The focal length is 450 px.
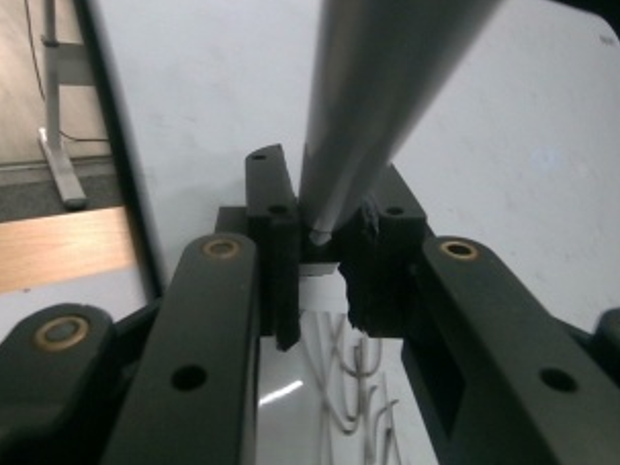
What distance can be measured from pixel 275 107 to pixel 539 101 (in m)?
0.174

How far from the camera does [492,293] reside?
7.0cm

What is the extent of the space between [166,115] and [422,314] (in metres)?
0.075

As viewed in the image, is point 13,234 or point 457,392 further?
point 13,234

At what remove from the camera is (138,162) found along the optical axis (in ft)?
0.330

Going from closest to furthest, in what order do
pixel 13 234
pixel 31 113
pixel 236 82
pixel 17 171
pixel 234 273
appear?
pixel 234 273 < pixel 236 82 < pixel 13 234 < pixel 17 171 < pixel 31 113

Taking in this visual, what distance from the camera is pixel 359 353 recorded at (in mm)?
128

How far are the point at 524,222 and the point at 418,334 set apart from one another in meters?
0.139

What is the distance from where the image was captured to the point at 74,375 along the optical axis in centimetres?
5.3

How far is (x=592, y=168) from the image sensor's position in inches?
10.26

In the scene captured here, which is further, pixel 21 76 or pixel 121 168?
pixel 21 76

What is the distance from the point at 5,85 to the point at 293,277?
7.232 feet

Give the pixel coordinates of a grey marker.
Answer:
(381,74)

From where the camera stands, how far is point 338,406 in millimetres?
120

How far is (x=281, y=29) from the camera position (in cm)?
13.8

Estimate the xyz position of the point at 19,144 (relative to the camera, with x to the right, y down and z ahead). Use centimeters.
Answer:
(-101.4, -30.7, 148.0)

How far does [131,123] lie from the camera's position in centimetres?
10.2

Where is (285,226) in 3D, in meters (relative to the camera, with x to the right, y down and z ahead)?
(-0.005, -0.001, 0.085)
